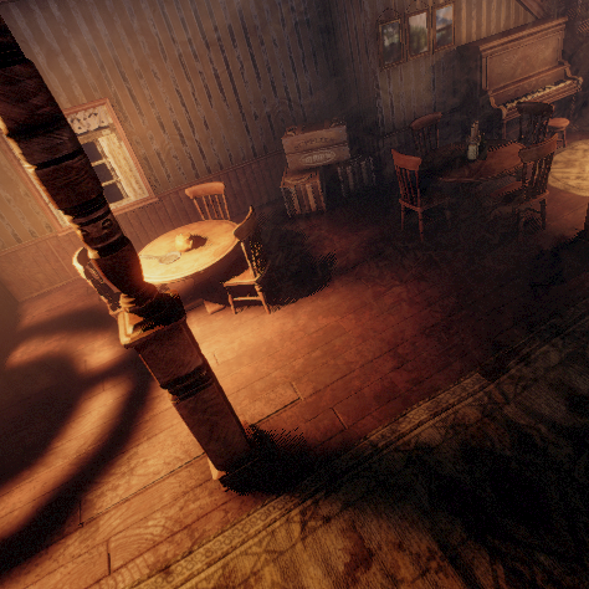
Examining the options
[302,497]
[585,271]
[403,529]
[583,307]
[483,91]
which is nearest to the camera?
[403,529]

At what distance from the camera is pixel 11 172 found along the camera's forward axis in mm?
6001

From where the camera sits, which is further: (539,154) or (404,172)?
(404,172)

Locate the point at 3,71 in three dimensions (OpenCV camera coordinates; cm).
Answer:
(-115, -89, 163)

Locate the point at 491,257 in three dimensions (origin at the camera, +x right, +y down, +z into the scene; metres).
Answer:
(2.41, -0.46, 4.67)

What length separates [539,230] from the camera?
484cm

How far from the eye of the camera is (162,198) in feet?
22.7

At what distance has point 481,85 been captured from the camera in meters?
6.21

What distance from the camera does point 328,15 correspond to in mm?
6374

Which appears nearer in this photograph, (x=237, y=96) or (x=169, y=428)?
(x=169, y=428)

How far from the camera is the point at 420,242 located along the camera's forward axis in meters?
5.30

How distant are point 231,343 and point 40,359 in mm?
2643

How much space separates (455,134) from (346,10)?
291 centimetres

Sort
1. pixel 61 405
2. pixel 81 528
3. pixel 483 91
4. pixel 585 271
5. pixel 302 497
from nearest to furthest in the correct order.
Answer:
pixel 302 497 < pixel 81 528 < pixel 585 271 < pixel 61 405 < pixel 483 91

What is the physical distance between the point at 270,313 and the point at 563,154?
5615mm

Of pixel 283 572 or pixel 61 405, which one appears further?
pixel 61 405

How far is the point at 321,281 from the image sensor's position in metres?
5.17

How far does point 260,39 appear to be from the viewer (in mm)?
6327

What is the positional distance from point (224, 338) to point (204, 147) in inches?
147

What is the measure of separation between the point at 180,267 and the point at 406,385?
2.82m

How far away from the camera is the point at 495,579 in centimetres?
234

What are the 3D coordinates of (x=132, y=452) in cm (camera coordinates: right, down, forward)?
(-146, 143, 384)

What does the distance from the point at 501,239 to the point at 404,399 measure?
2751mm
